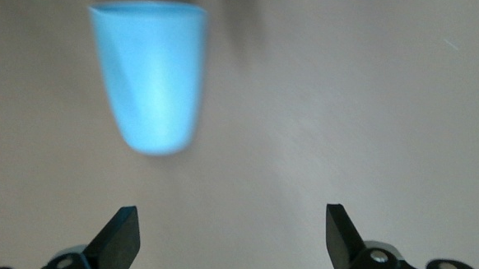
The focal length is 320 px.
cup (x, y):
(153, 81)
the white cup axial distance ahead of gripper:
white cup not visible
